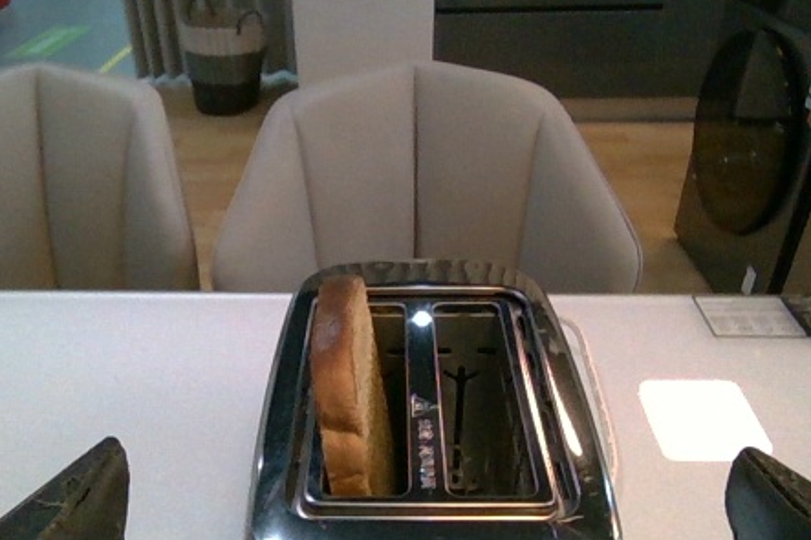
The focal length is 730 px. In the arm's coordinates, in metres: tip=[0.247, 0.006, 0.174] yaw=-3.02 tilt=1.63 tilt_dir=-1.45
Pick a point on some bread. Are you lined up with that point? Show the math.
Bread: pixel (350, 387)
Where the gripper would land if lowered straight down: below the image
Gap right in the image ≈ -0.018 m
Gap up in the image ≈ 0.172 m
Image right, in the arm's axes = (cos(yaw), sin(yaw)) = (cos(-3.02), sin(-3.02)) = (-0.993, -0.121)
Image up, in the arm's axes = (-sin(yaw), cos(yaw)) = (0.121, -0.993)
Move = gap right × image right + gap up × image up = -0.018 × (-0.993, -0.121) + 0.172 × (0.121, -0.993) = (0.039, -0.169) m
Goal = tip + move = (0.247, 0.006) + (0.039, -0.169) = (0.286, -0.163) m
Length of the move = √(0.039² + (-0.169)²) = 0.173 m
Lined up (within 0.02 m)? 0.173 ≥ 0.02, so no
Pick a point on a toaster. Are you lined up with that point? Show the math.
Toaster: pixel (432, 535)
Where the gripper would land if lowered straight down: below the image
Gap right in the image ≈ 0.012 m
Gap up in the image ≈ 0.126 m
Image right, in the arm's axes = (cos(yaw), sin(yaw)) = (cos(-3.02), sin(-3.02)) = (-0.993, -0.121)
Image up, in the arm's axes = (-sin(yaw), cos(yaw)) = (0.121, -0.993)
Move = gap right × image right + gap up × image up = 0.012 × (-0.993, -0.121) + 0.126 × (0.121, -0.993) = (0.003, -0.127) m
Goal = tip + move = (0.247, 0.006) + (0.003, -0.127) = (0.250, -0.121) m
Length of the move = √(0.003² + (-0.127)²) = 0.127 m
Lined up (within 0.02 m)? 0.127 ≥ 0.02, so no
